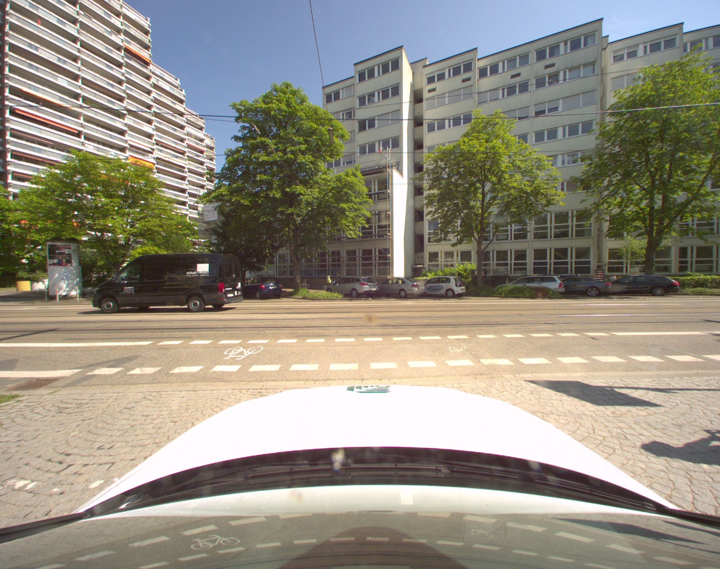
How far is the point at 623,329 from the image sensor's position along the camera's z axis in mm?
7363

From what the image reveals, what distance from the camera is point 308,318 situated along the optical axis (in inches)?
385

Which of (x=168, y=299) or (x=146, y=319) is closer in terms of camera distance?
(x=146, y=319)

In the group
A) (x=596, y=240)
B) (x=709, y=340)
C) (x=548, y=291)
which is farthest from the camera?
(x=596, y=240)

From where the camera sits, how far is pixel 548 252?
28191mm

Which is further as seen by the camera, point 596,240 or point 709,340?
point 596,240

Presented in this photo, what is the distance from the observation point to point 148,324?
8844 mm

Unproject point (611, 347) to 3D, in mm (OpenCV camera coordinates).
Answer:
(5299, 1365, 5796)

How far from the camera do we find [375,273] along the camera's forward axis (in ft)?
89.5

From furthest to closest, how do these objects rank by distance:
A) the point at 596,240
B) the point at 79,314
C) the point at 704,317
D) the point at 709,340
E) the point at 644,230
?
the point at 596,240, the point at 644,230, the point at 79,314, the point at 704,317, the point at 709,340

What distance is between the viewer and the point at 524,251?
101 feet

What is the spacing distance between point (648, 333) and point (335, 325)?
831 centimetres

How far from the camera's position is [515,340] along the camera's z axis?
253 inches

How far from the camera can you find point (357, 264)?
1102 inches

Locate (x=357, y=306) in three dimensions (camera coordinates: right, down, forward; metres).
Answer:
(-0.40, 1.18, 13.67)

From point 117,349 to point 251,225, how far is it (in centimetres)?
1137

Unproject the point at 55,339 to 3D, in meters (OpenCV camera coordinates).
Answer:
(-8.16, 1.47, 7.11)

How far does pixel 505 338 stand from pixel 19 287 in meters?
50.9

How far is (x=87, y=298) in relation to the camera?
66.7 ft

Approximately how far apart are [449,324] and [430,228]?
26.5m

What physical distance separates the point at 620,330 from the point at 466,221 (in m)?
11.7

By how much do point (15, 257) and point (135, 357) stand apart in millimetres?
45107

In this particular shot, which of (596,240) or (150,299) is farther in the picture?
(596,240)
